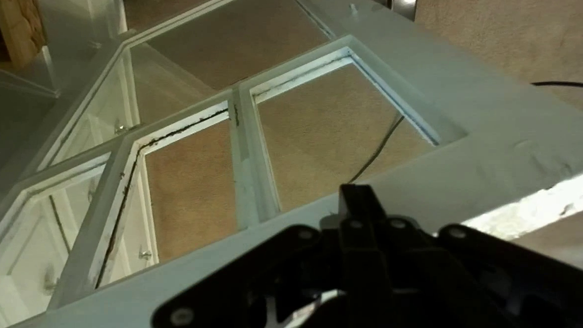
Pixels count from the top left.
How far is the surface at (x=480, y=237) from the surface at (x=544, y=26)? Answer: 53.4in
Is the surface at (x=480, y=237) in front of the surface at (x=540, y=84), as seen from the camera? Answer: yes
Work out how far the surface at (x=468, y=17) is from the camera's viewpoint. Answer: 43.0in
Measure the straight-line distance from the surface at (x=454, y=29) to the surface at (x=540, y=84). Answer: 16.5in
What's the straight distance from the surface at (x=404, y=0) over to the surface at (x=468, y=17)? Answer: 12.2in
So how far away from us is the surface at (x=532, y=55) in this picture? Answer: 47.4in
